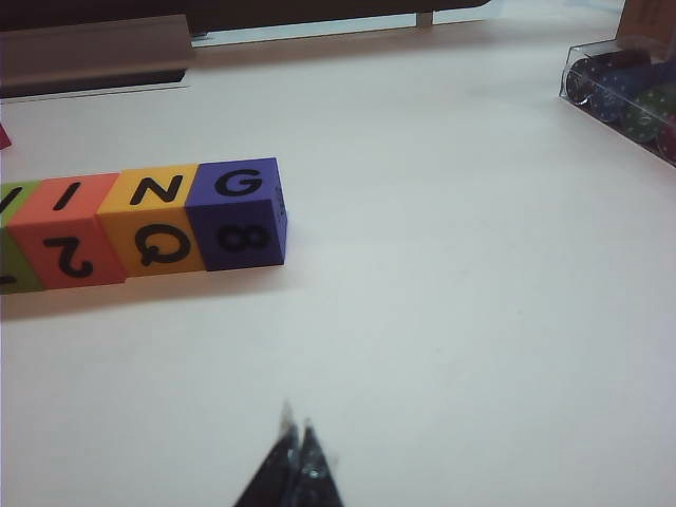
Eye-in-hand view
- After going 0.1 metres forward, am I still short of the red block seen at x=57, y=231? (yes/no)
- Yes.
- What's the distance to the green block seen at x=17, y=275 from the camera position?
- Its depth is about 0.31 metres.
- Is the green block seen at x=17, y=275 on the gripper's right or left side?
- That's left.
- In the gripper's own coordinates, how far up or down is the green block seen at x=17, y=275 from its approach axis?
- Move 0.09 metres down.
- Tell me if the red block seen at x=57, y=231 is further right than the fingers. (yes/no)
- No.
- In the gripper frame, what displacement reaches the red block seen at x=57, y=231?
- Move the gripper 0.17 metres left, 0.06 metres down and 0.19 metres forward.
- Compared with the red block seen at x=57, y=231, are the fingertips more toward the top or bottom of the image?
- The fingertips are closer to the bottom edge than the red block seen at x=57, y=231.
